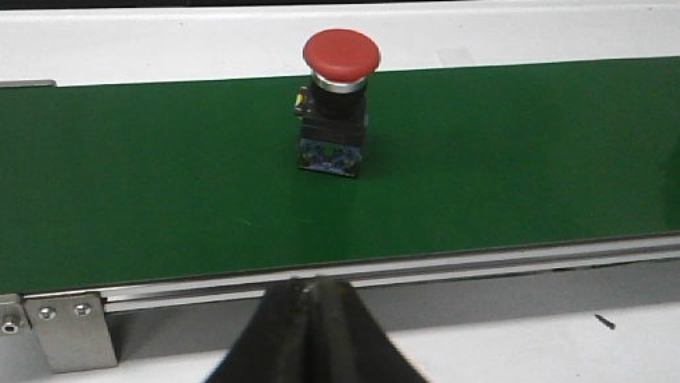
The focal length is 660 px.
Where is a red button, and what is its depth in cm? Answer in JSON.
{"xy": [343, 55], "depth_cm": 32.5}
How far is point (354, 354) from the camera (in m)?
0.085
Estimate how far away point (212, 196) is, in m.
0.354
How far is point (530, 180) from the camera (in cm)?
37.8
